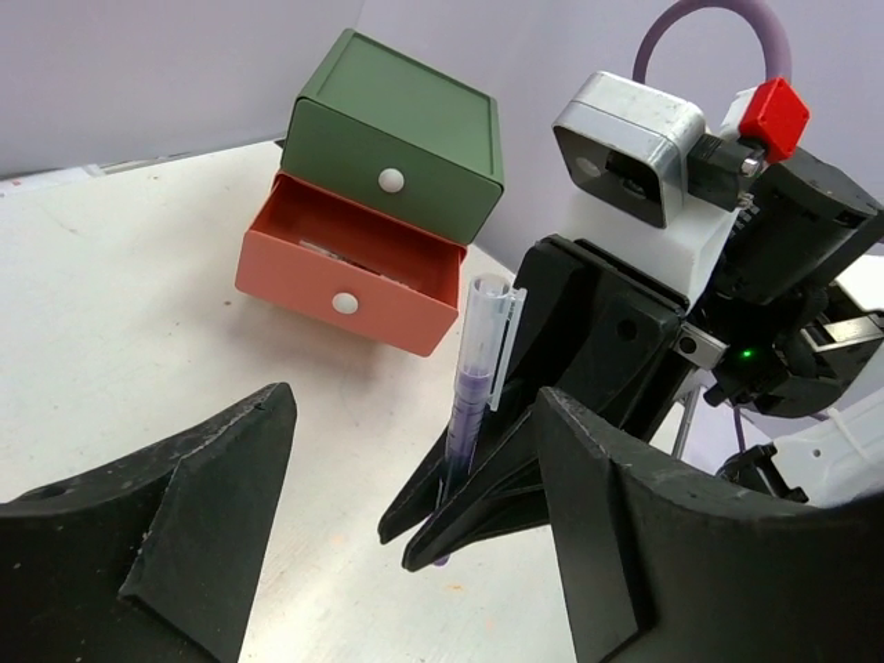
Prompt: Exercise: find the lateral displacement from the fingertips to the green top drawer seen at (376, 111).
Response: Left by 2 inches

Prompt: Along the gripper's pointing direction, how far is the fingertip plane from the green top drawer?
Response: 14 inches

